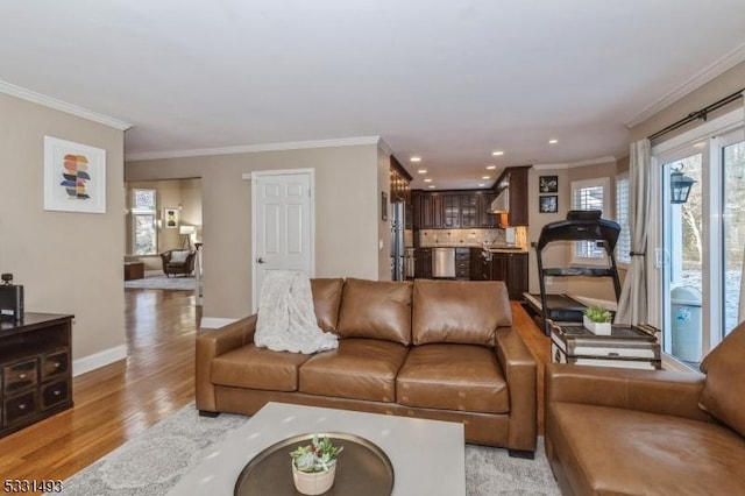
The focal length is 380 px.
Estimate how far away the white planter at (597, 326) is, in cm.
244.1
